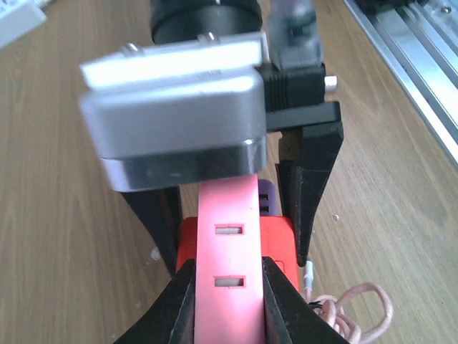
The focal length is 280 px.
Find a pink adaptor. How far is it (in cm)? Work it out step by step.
Pixel: (230, 293)
Endpoints: (196, 259), (261, 259)
Apparent span = 261 - 196 = 65 px
Actual span ≈ 1.6 cm
Distance from the camera = focal length × actual span / apparent span = 280 × 1.6 / 65 = 6.9 cm
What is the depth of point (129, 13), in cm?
37.0
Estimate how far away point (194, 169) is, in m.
0.073
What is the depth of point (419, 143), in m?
0.239
